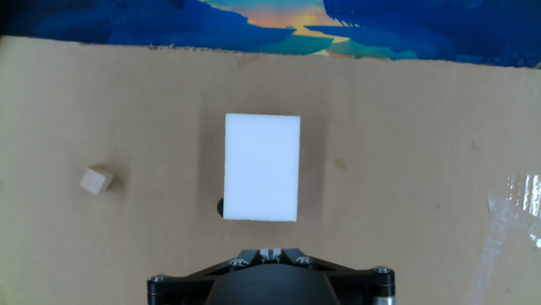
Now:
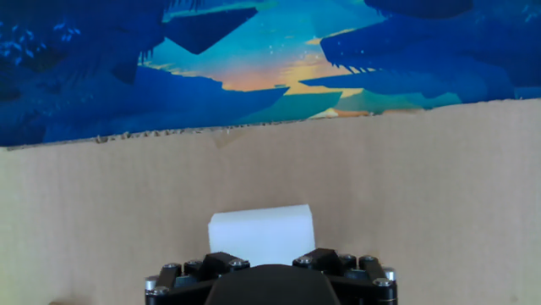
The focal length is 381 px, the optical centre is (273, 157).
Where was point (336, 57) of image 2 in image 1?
[333, 12]
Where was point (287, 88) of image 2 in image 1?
[295, 30]
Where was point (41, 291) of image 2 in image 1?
[89, 156]
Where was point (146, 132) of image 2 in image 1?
[187, 47]
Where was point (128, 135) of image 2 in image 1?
[173, 47]
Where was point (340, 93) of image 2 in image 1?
[332, 39]
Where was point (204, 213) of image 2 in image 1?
[221, 112]
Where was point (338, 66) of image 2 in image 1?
[333, 19]
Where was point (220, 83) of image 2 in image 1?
[246, 18]
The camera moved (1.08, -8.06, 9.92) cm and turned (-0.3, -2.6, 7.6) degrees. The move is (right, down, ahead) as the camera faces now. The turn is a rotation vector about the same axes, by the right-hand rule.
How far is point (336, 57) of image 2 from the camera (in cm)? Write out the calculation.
Same point in image 1: (333, 12)
Lens distortion: small
With the camera's turn undone = (333, 12) rotated by (0.3, 2.6, -7.6) degrees = (331, 1)
Disparity in y = 1 - 57 = -56 px
Pixels from centre = 1 - 157 = -156 px
Depth = (focal length * move down - pixels from centre * move ahead) / disparity = (381 * (-8.06) - (-156) * 9.92) / (-56) = (-3070.86 - (-1547.52)) / (-56) = -1523.34 / (-56) = 27.2 cm
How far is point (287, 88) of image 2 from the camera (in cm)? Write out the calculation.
Same point in image 1: (295, 30)
Lens distortion: small
With the camera's turn undone = (295, 30) rotated by (0.3, 2.6, -7.6) degrees = (295, 24)
Disparity in y = 24 - 88 = -64 px
Pixels from centre = 24 - 157 = -133 px
Depth = (focal length * move down - pixels from centre * move ahead) / disparity = (381 * (-8.06) - (-133) * 9.92) / (-64) = (-3070.86 - (-1319.36)) / (-64) = -1751.5 / (-64) = 27.4 cm
